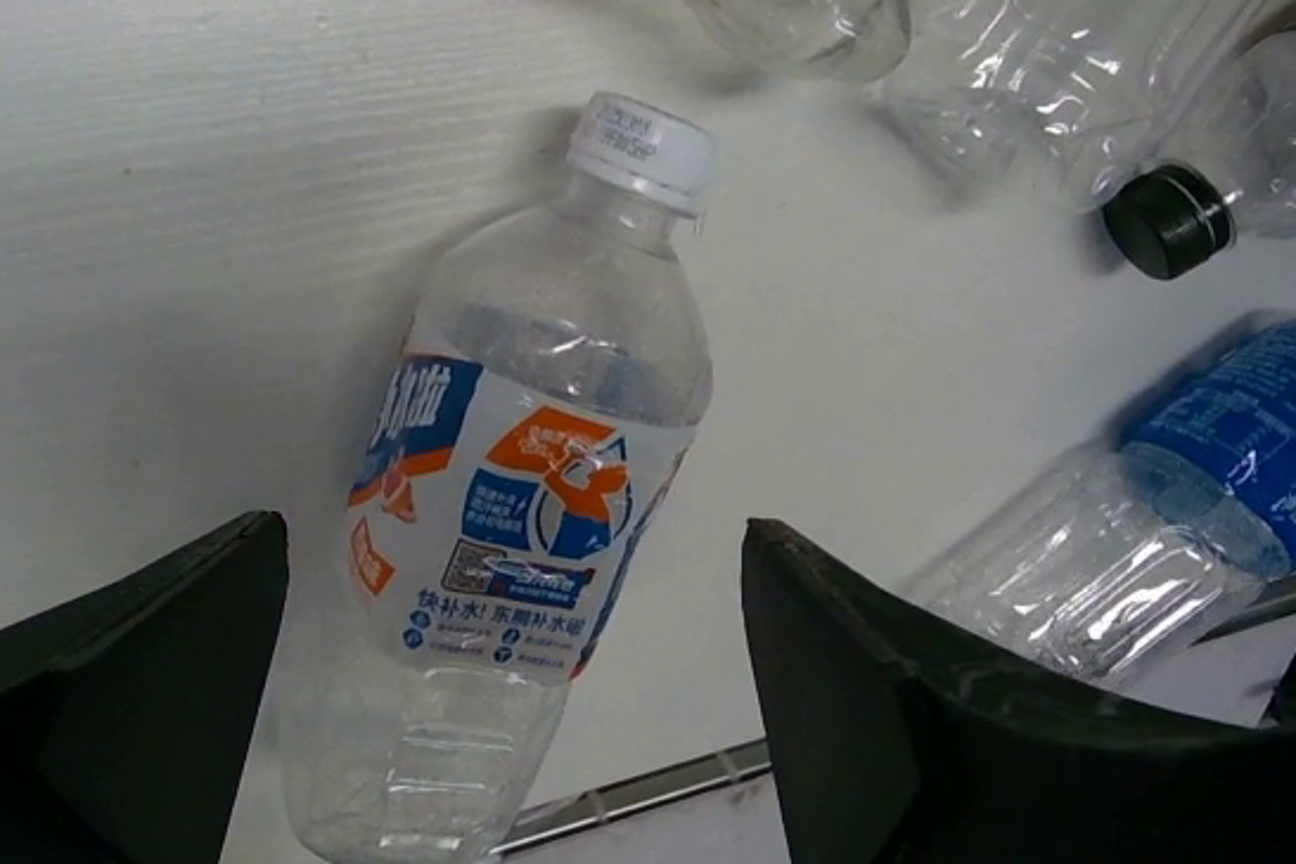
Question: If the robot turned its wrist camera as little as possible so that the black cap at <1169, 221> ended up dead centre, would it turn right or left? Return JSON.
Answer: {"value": "right"}

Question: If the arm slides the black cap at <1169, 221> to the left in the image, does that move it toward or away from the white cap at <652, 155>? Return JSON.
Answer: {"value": "toward"}

